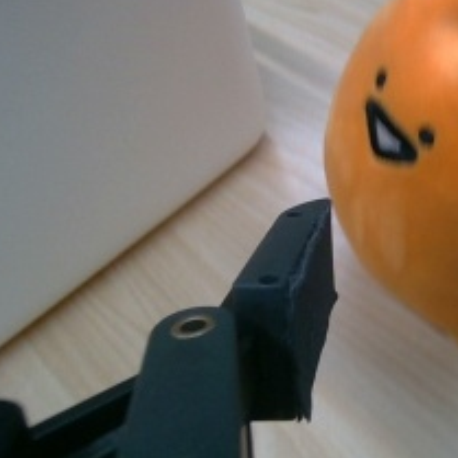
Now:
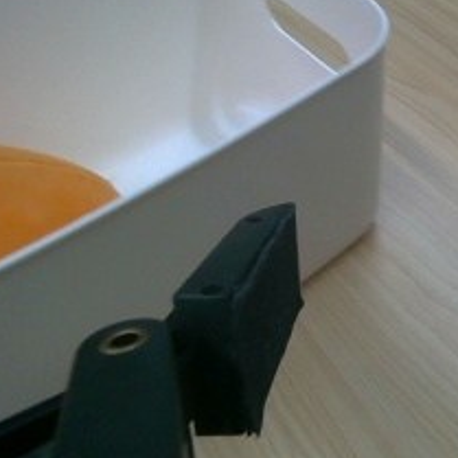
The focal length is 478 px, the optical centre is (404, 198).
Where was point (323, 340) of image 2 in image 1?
[215, 261]
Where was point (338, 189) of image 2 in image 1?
[195, 72]
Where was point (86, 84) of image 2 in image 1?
out of view
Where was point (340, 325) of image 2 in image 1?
[235, 243]
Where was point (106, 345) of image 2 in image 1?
on the gripper
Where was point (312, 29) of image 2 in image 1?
out of view
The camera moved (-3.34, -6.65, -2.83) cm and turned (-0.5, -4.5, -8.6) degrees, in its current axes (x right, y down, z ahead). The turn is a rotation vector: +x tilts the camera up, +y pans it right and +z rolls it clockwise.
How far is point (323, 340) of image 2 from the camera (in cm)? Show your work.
Same point in image 1: (215, 261)
Lens distortion: small
Without the rotation = (215, 261) rotated by (0.5, 4.5, 8.6) degrees = (251, 230)
Disparity in y = 230 - 340 = -110 px
Pixels from centre = 230 - 198 = 32 px
Depth = (focal length × move down - pixels from centre × move ahead) / disparity = (478 × (-6.65) - 32 × (-2.83)) / (-110) = (-3178.7 - (-90.56)) / (-110) = -3088.14 / (-110) = 28.1 cm
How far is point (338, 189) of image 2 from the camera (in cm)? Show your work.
Same point in image 1: (195, 72)
Lens distortion: small
Without the rotation = (195, 72) rotated by (0.5, 4.5, 8.6) degrees = (258, 45)
Disparity in y = 45 - 189 = -144 px
Pixels from centre = 45 - 198 = -153 px
Depth = (focal length × move down - pixels from centre × move ahead) / disparity = (478 × (-6.65) - (-153) × (-2.83)) / (-144) = (-3178.7 - 432.99) / (-144) = -3611.69 / (-144) = 25.1 cm
